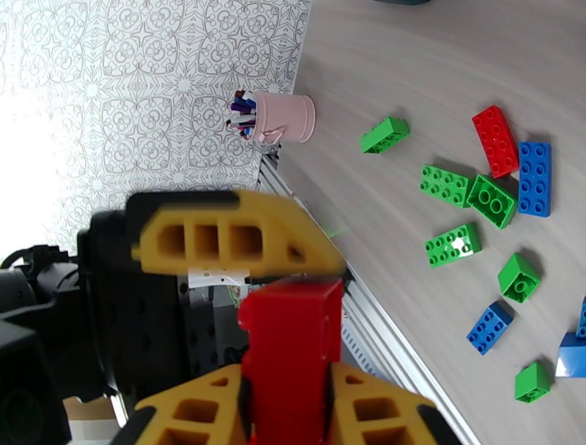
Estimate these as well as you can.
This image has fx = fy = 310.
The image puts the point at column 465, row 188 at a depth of 26.8 cm.
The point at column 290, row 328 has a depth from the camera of 7.2 cm.
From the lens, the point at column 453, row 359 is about 30.9 cm away.
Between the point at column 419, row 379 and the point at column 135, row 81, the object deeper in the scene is the point at column 135, row 81.
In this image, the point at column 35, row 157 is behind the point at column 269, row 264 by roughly 40.3 cm.
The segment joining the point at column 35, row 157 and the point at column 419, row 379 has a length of 84.9 cm.
